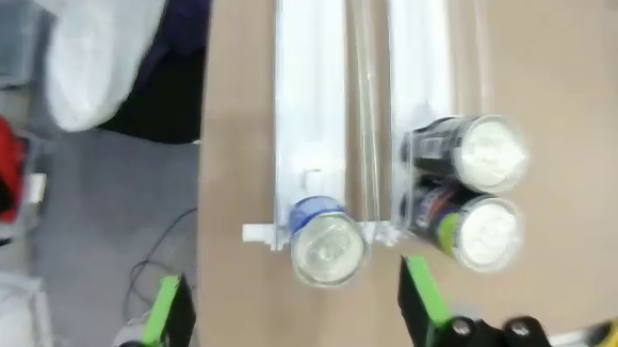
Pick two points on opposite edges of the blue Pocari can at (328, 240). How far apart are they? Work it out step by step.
True size ≈ 4.8 cm
Edges: (290, 245), (363, 236)
Size in pixels = √((363 − 290)² + (245 − 236)²) = 74 px
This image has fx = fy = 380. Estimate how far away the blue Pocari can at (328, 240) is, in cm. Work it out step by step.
Distance = focal length × true size / size in pixels = 380 × 4.8 / 74 = 24.6 cm
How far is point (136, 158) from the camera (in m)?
1.304
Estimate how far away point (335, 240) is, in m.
0.246
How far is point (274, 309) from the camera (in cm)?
39.1
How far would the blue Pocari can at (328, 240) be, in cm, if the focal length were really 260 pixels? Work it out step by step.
Distance = focal length × true size / size in pixels = 260 × 4.8 / 74 = 16.9 cm
